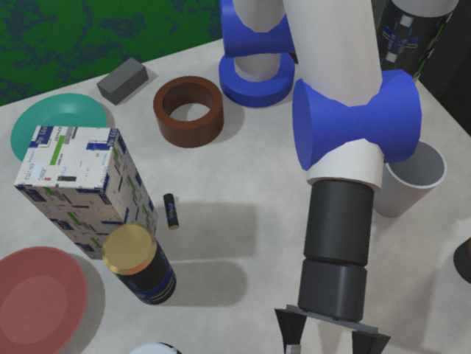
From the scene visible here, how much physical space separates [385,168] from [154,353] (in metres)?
0.318

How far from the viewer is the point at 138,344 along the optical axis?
45.4 centimetres

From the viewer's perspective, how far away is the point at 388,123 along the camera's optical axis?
362 mm

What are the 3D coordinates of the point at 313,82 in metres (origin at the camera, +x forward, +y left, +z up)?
(0.363, -0.073, 0.089)

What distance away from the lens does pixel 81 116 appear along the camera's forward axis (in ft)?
2.058

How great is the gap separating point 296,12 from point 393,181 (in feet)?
0.750

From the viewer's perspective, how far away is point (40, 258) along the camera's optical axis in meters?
0.494

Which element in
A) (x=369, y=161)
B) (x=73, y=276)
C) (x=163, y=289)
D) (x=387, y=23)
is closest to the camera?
(x=369, y=161)

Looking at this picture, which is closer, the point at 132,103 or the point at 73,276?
the point at 73,276

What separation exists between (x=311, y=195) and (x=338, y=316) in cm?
11.5

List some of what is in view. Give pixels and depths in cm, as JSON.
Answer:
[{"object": "battery", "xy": [171, 212], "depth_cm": 52.5}, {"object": "can", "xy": [140, 262], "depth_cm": 36.5}]

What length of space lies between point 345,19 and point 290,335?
0.969ft

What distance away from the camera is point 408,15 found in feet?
1.670

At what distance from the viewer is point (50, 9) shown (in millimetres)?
767

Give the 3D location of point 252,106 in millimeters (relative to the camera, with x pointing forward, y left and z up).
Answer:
(625, -28, 113)

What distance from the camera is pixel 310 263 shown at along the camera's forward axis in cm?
37.7

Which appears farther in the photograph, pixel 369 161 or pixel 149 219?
pixel 149 219

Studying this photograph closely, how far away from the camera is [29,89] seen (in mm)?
892
